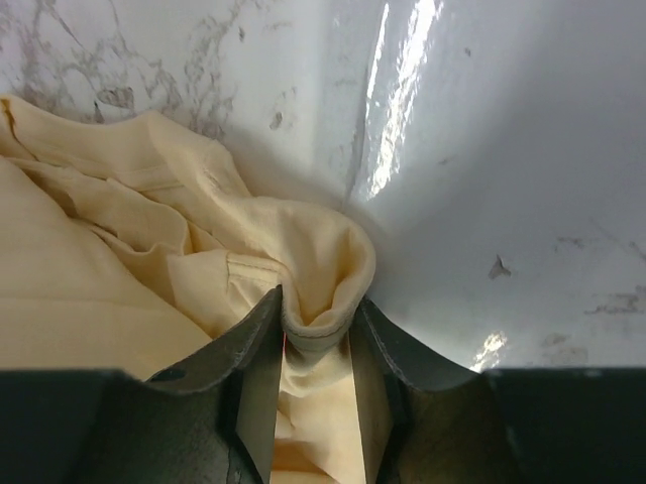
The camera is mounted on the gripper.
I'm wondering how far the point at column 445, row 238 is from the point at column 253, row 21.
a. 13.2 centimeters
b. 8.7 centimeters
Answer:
b
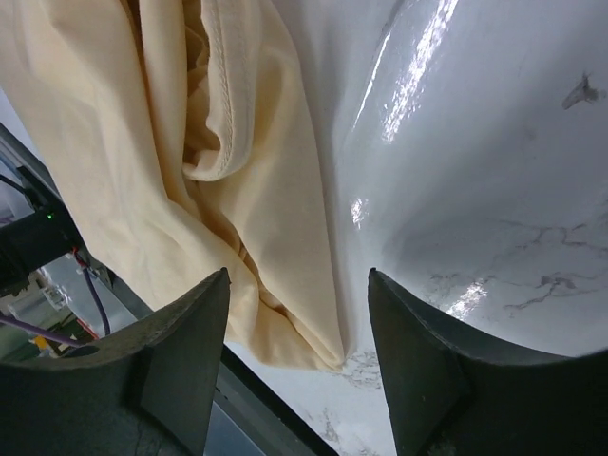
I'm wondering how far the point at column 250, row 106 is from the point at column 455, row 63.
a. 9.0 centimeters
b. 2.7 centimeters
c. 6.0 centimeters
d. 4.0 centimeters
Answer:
c
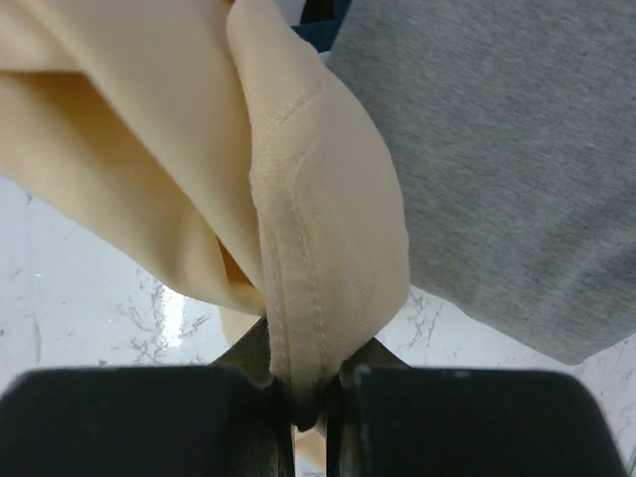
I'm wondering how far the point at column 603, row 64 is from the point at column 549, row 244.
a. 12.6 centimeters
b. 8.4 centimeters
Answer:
b
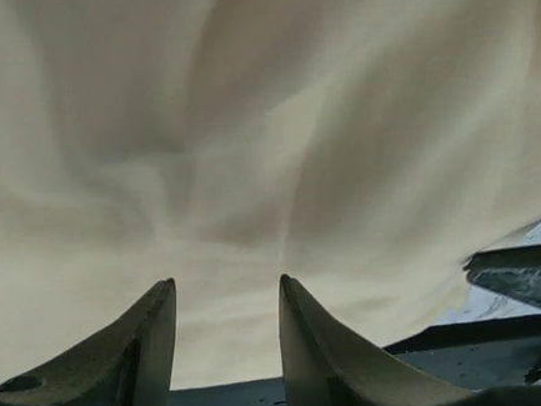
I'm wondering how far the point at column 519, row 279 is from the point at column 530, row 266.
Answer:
0.5 centimeters.
